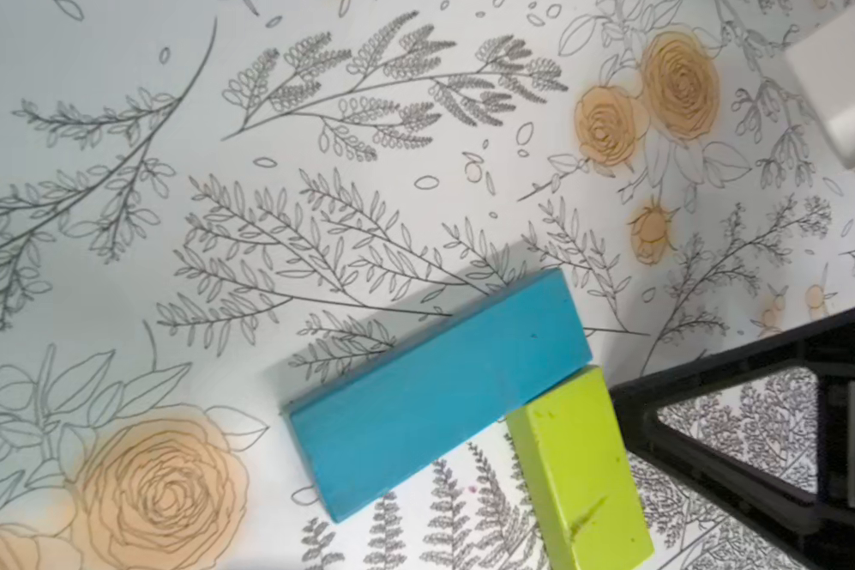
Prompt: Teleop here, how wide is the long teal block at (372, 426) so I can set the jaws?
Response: About 3.0 centimeters

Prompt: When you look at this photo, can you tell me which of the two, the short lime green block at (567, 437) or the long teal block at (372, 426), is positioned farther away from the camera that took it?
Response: The short lime green block

